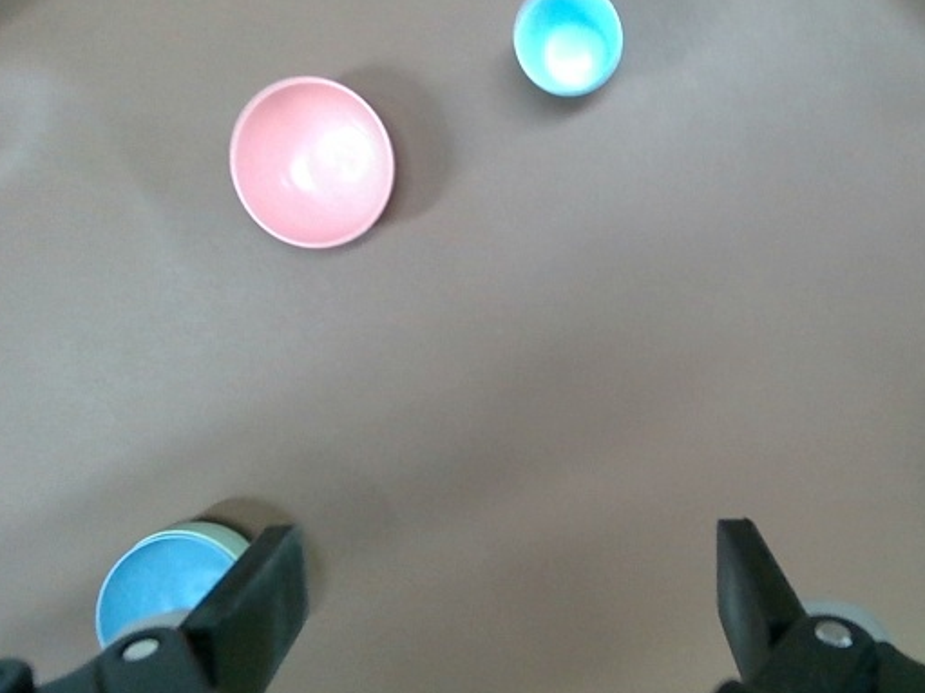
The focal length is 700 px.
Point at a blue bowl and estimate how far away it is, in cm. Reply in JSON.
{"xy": [569, 35], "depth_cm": 56.5}
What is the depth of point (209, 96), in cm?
60.7
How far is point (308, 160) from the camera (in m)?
0.603
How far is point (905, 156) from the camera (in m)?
0.560
